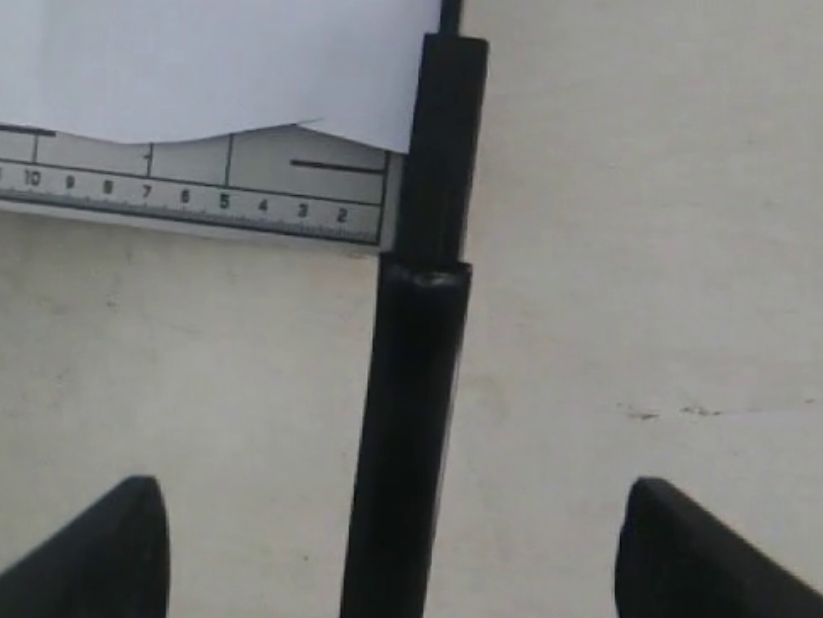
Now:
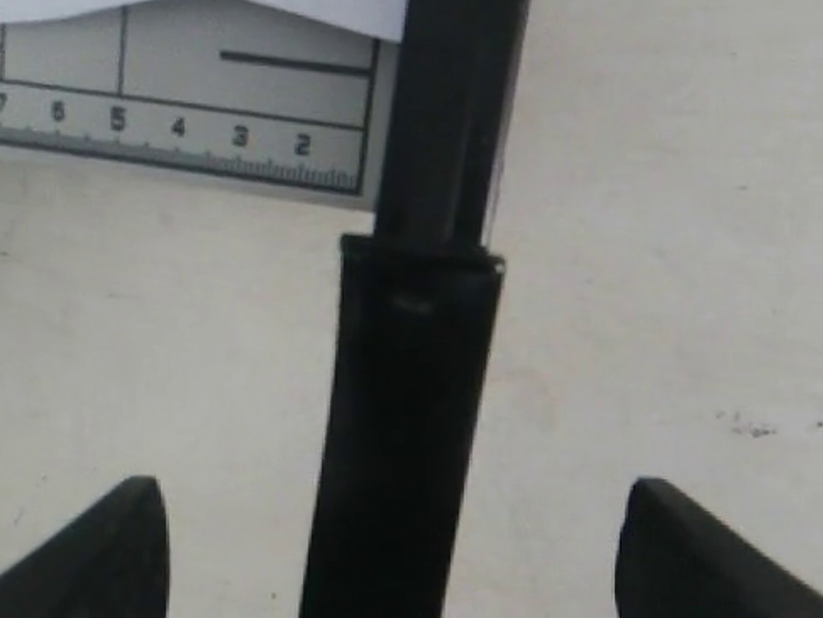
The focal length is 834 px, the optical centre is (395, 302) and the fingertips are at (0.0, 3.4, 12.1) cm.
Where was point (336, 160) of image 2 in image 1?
[363, 224]
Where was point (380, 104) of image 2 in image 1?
[391, 188]
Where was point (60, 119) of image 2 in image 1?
[186, 201]
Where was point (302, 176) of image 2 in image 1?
[341, 234]
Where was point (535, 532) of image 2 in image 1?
[497, 497]
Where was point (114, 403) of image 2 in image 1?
[186, 414]
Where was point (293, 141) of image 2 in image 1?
[336, 213]
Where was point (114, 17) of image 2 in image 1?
[225, 140]
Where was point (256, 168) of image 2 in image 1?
[312, 230]
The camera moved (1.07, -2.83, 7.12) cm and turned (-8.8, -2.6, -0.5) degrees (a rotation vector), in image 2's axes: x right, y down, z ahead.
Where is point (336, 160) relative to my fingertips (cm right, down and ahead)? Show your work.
In image 1: (363, 224)
Lens distortion: small
With the camera's turn undone = (363, 224) rotated by (8.8, 2.6, 0.5) degrees = (402, 92)
Shift in y = 92 − 160 = -68 px
Pixels from centre = 92 − 302 = -210 px
Depth = (focal length × move down − pixels from centre × move ahead) / shift = (834 × (-2.83) − (-210) × 7.12) / (-68) = (-2360.22 − (-1495.2)) / (-68) = -865.02 / (-68) = 12.7 cm
Right of the camera = (x − centre x) × depth / focal length = (336 − 395) × 12.7 / 834 = -0.9 cm
Down from the camera = (y − centre y) × depth / focal length = (160 − 302) × 12.7 / 834 = -2.2 cm
Offset = (right, down, depth) − fingertips = (-0.9, -2.2, 12.7) − (0.0, 3.4, 12.1) = (-0.9, -5.6, 0.6) cm
Between the fingers? no
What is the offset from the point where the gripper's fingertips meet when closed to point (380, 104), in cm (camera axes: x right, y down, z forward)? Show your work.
In image 1: (391, 188)
Lens distortion: small
With the camera's turn undone = (391, 188) rotated by (8.8, 2.6, 0.5) degrees = (431, 54)
Shift in x = 431 − 380 = 51 px
Pixels from centre = 431 − 395 = 36 px
Depth = (focal length × move right − pixels from centre × move ahead) / shift = (834 × 1.07 − 36 × 7.12) / 51 = (892.38 − 256.32) / 51 = 636.06 / 51 = 12.5 cm
Right of the camera = (x − centre x) × depth / focal length = (380 − 395) × 12.5 / 834 = -0.2 cm
Down from the camera = (y − centre y) × depth / focal length = (104 − 302) × 12.5 / 834 = -3.0 cm
Offset = (right, down, depth) − fingertips = (-0.2, -3.0, 12.5) − (0.0, 3.4, 12.1) = (-0.2, -6.4, 0.4) cm
Between the fingers? no
